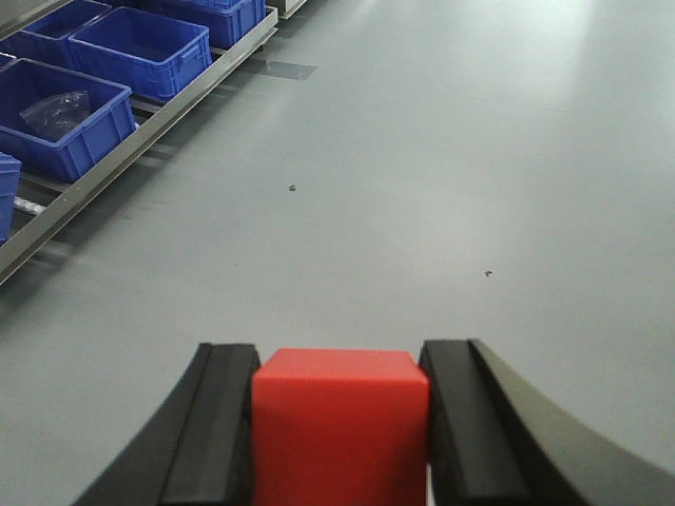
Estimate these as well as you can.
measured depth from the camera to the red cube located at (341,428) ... 10.6 cm
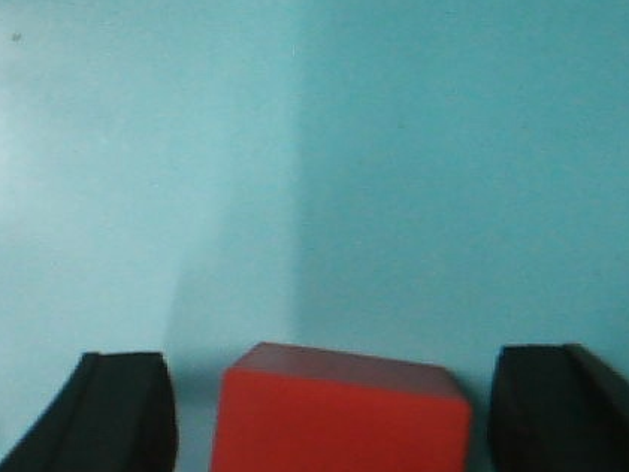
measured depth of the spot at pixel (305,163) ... 14.2 cm
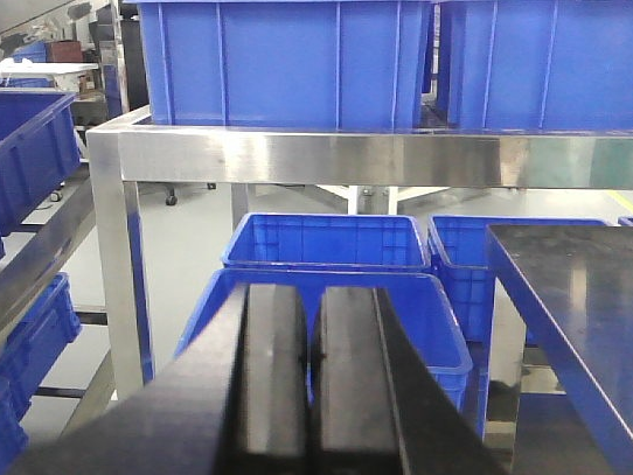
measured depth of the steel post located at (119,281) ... 69.0 cm
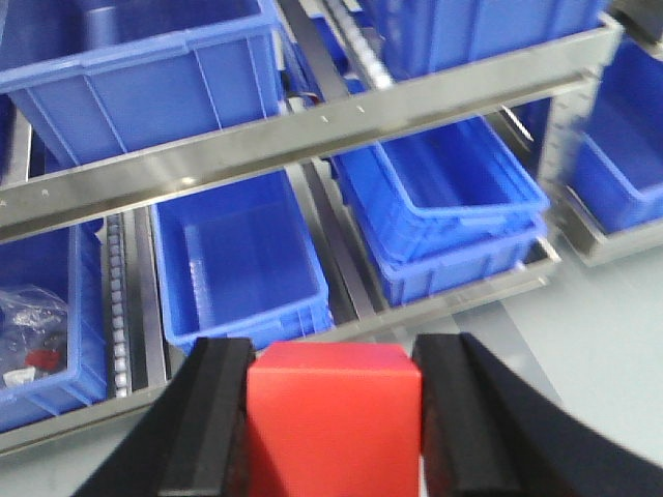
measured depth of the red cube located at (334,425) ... 9.7 cm
